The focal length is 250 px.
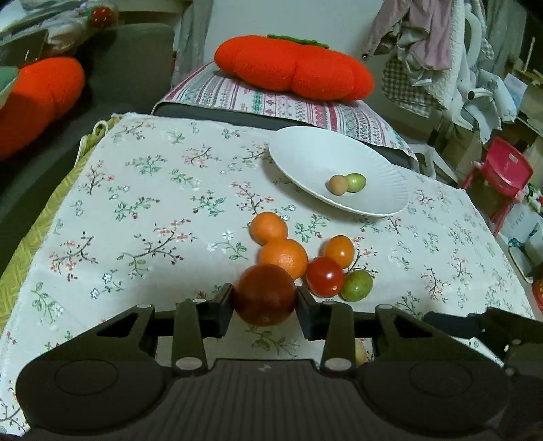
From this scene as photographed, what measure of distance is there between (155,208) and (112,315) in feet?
0.424

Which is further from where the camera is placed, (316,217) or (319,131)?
(319,131)

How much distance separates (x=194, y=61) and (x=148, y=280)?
5.842 feet

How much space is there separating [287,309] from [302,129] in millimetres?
329

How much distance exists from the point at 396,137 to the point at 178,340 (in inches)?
22.00

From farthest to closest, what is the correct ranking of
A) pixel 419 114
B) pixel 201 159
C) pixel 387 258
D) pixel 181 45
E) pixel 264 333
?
pixel 181 45, pixel 419 114, pixel 201 159, pixel 387 258, pixel 264 333

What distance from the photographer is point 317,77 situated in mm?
393

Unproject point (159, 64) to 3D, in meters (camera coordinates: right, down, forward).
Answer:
(-0.236, -0.378, 0.444)

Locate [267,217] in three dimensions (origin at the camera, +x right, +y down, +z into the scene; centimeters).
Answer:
(0.3, -1.4, 23.9)

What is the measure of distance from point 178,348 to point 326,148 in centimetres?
38.8

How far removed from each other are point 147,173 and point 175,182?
0.138 ft

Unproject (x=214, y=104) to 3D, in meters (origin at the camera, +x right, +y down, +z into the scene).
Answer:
(-0.088, -0.226, 0.402)

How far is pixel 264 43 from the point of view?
400 millimetres

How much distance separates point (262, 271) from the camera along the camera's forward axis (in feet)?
0.470

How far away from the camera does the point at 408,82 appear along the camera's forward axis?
0.918 metres

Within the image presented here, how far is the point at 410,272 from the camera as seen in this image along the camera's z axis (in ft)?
0.865

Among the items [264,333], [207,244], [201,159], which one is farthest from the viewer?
[201,159]

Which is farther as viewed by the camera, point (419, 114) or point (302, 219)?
point (419, 114)

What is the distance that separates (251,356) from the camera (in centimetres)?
17.5

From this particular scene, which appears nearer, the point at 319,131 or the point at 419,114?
the point at 319,131

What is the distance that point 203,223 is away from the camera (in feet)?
0.846

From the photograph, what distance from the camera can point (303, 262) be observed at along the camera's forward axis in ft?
0.705

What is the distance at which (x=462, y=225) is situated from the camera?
38.2 cm
